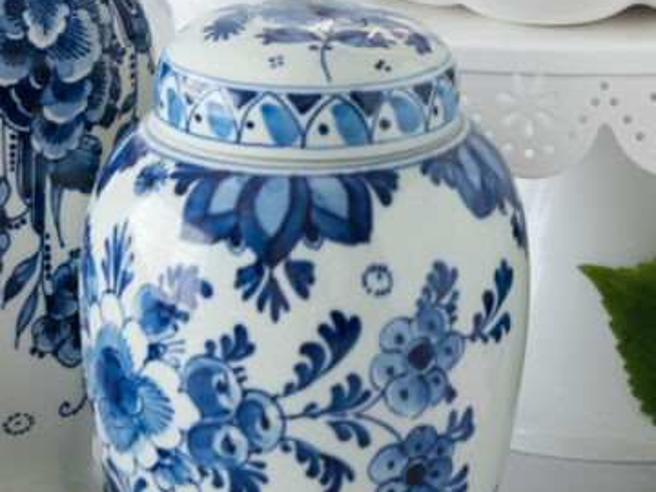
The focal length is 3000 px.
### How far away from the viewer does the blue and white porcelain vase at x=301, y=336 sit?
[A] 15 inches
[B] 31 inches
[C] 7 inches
[B]

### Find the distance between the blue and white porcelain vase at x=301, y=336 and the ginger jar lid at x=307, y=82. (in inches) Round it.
3 inches

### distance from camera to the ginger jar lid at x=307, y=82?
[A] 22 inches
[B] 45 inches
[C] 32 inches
[C]

